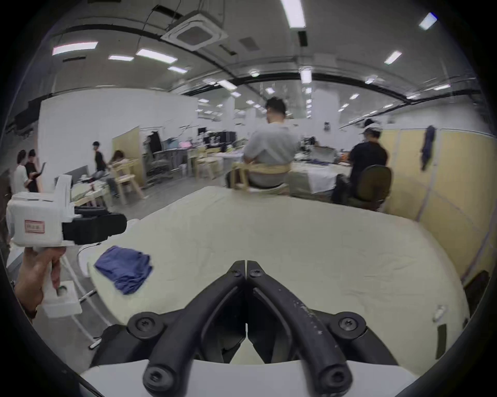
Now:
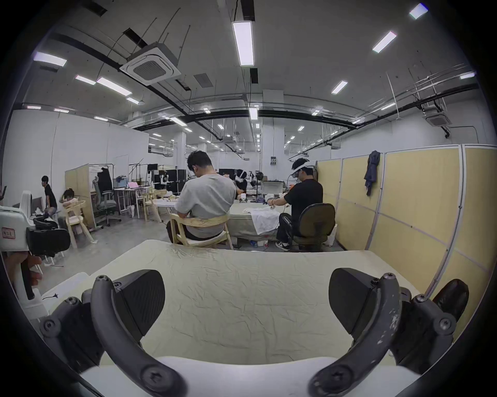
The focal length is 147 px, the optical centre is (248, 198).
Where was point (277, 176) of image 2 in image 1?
[329, 142]
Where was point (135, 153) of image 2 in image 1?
[184, 117]
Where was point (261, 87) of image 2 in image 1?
[311, 50]
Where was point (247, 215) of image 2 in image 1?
[304, 173]
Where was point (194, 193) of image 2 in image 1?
[263, 138]
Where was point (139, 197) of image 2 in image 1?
[190, 156]
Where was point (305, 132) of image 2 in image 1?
[358, 101]
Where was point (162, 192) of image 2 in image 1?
[214, 151]
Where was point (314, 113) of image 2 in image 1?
[368, 81]
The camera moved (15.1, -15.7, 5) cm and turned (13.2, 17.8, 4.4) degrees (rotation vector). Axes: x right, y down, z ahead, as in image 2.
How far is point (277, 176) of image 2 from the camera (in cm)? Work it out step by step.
In image 1: (329, 142)
Lens distortion: too large to triangulate
Depth ≈ 643.6 cm
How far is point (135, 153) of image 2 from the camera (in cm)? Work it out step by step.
In image 1: (184, 117)
Lens distortion: too large to triangulate
Depth ≈ 468.6 cm
